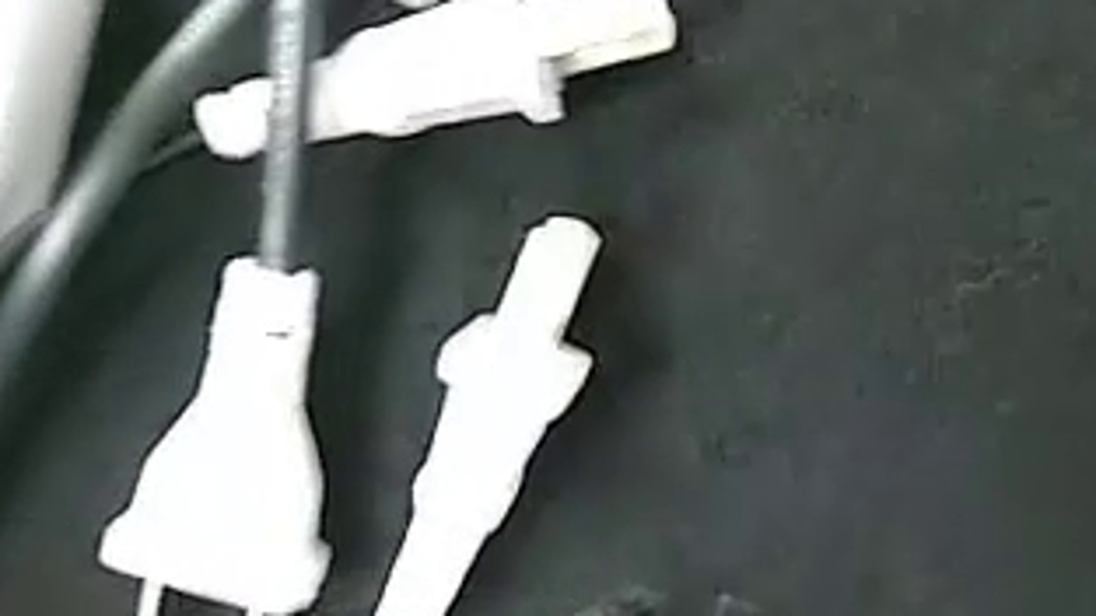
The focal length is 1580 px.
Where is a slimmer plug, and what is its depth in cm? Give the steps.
Position in the image: (488, 411)
Opposite edges: (385, 584), (593, 227)
Span in the image = sqrt((593 - 385)^2 + (584 - 227)^2) = 413 px
True span: about 5.1 cm
Depth = focal length * true span / span in the image = 1580 * 5.1 / 413 = 19.5 cm
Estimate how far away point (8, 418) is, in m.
0.19
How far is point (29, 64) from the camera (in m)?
0.17
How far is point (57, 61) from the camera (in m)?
0.17
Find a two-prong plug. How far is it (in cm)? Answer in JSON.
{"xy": [222, 481], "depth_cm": 17.9}
